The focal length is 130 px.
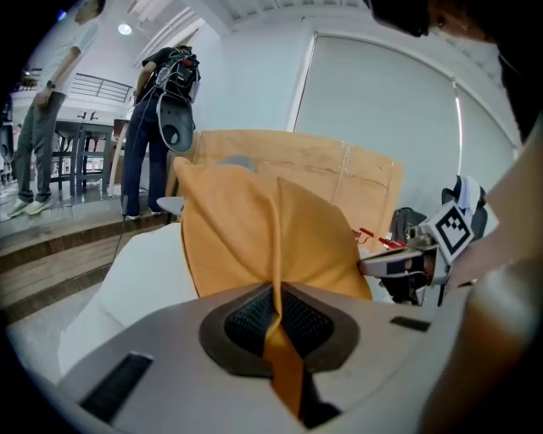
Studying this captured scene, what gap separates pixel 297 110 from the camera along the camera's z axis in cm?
90.6

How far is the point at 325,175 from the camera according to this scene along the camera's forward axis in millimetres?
753

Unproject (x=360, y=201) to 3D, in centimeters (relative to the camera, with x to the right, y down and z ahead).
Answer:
(54.6, -9.5, 70.7)

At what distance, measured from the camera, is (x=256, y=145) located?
85.6 cm

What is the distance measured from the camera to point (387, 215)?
25.92 inches

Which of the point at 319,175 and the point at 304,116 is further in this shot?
the point at 304,116

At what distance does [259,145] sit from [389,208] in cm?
98.6

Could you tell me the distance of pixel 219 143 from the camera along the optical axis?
0.947 m

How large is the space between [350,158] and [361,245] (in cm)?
52.7

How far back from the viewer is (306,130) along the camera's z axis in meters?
0.928

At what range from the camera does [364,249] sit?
50.7 centimetres

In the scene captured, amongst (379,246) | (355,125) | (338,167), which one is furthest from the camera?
(355,125)

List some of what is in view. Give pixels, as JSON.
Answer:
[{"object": "square orange fabric cushion", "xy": [254, 228]}, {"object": "white padded seat", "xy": [127, 288]}]

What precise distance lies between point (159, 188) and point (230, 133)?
30.20 inches

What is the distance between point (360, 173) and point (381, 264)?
72.7cm

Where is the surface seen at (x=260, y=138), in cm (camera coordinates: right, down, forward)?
(-9.4, -56.9, 84.3)

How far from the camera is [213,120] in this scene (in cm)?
97.0

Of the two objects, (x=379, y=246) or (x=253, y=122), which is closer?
(x=379, y=246)
